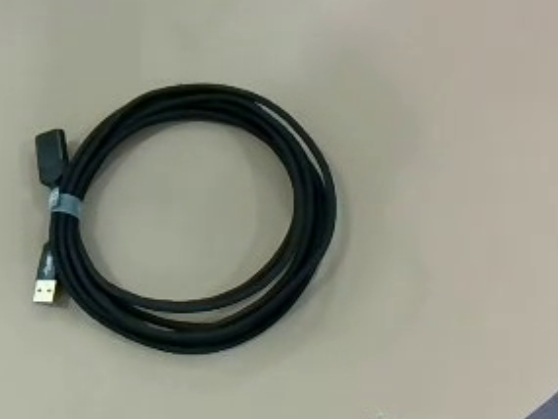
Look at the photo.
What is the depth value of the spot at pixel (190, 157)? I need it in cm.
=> It's about 40.0 cm away.
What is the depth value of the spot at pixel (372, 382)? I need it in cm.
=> It's about 36.4 cm away.
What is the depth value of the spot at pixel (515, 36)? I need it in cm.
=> It's about 44.8 cm away.
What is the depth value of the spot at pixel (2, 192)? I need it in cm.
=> It's about 38.5 cm away.
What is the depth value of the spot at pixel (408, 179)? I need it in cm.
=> It's about 40.6 cm away.
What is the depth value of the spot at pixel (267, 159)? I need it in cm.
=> It's about 40.3 cm away.
